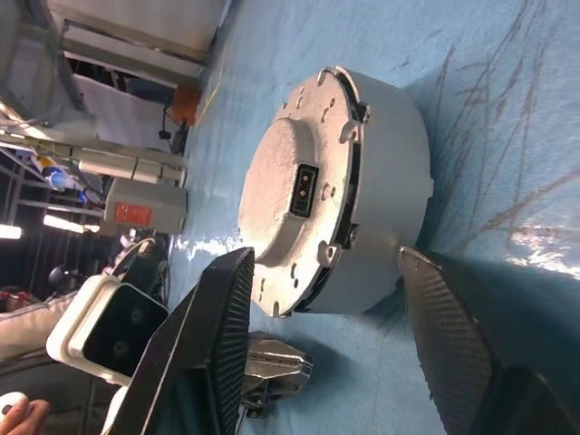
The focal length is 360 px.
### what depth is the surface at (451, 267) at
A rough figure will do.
86 millimeters

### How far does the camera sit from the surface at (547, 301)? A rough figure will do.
79 millimeters

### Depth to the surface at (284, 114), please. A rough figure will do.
161 millimeters

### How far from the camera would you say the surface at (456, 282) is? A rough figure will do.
79 millimeters

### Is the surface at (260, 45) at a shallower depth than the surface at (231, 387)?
No

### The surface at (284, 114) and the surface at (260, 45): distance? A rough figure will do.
277 millimeters

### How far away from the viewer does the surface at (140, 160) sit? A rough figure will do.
1020 millimeters

